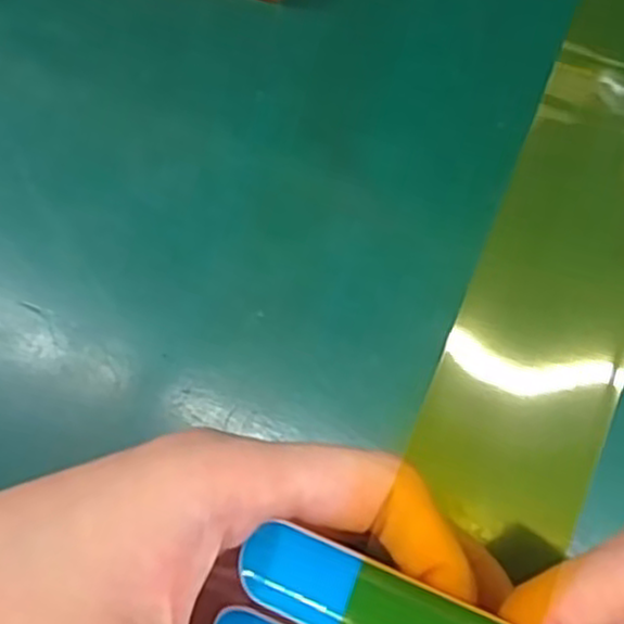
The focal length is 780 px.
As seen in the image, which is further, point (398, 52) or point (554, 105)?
point (398, 52)

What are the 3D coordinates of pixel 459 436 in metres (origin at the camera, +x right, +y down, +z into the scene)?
(0.025, 0.021, 0.139)

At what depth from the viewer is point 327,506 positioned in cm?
14.7

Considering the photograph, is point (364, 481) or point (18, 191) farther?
point (18, 191)

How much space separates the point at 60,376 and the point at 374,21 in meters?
0.133

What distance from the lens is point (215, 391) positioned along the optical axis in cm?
19.8

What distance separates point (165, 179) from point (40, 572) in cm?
11.5

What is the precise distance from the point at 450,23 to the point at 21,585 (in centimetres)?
18.0

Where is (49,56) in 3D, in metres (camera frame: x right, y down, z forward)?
(-0.079, -0.077, 0.228)

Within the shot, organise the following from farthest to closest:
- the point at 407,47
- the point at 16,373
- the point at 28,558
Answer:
the point at 407,47 → the point at 16,373 → the point at 28,558

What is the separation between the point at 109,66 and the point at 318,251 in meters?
0.087

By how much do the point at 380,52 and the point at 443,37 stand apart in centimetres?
1.9

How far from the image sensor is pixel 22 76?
0.224 metres

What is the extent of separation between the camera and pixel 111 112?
221 millimetres

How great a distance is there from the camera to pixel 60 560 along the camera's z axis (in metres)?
0.129

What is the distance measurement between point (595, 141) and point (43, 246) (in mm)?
140

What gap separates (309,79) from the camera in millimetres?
221

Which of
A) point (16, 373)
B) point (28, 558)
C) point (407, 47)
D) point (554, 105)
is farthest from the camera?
point (407, 47)

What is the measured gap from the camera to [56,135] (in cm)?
21.8

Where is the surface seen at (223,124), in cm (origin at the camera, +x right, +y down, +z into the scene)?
(-2.5, -5.4, 21.8)

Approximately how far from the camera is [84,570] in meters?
0.129

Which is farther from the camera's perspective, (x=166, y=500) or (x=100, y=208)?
(x=100, y=208)

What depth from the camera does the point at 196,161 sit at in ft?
0.704
